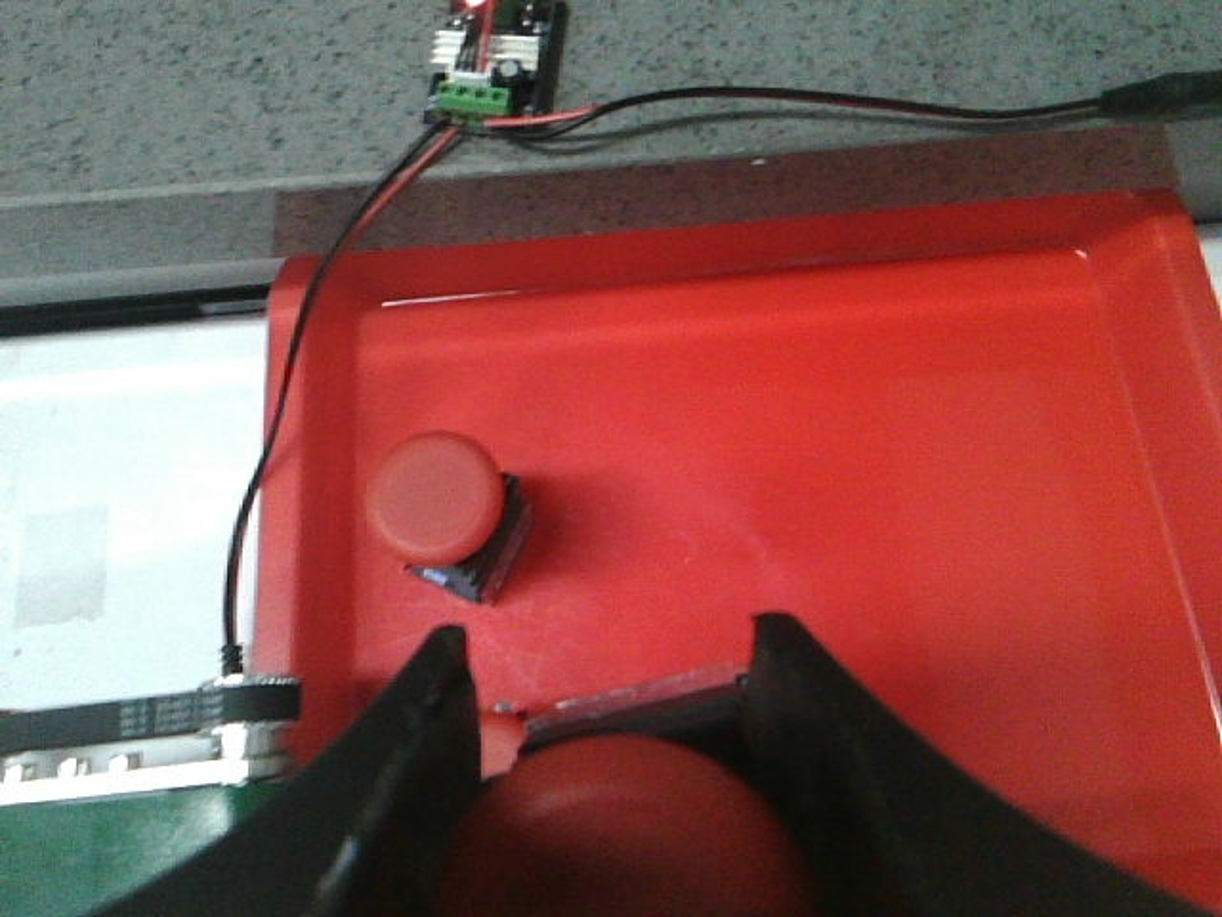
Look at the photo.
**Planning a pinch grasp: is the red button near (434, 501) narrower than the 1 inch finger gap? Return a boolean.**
False

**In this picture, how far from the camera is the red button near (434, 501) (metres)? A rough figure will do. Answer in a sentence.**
The red button near (434, 501) sits 0.26 metres from the camera.

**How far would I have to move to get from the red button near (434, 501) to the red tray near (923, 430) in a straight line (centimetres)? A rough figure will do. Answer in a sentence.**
A straight line from the red button near (434, 501) to the red tray near (923, 430) would be 18 centimetres long.

